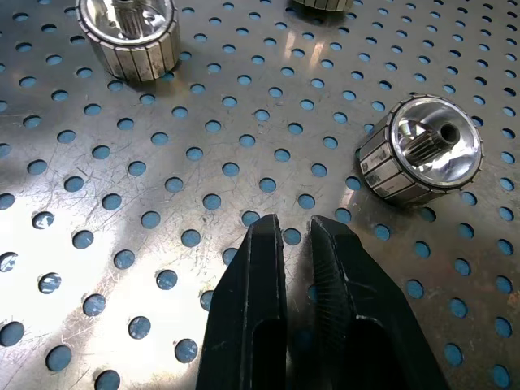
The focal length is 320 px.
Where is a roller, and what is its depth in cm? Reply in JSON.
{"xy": [421, 158], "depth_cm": 10.6}
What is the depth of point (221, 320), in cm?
6.4
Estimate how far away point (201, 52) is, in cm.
14.4
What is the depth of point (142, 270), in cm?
9.8
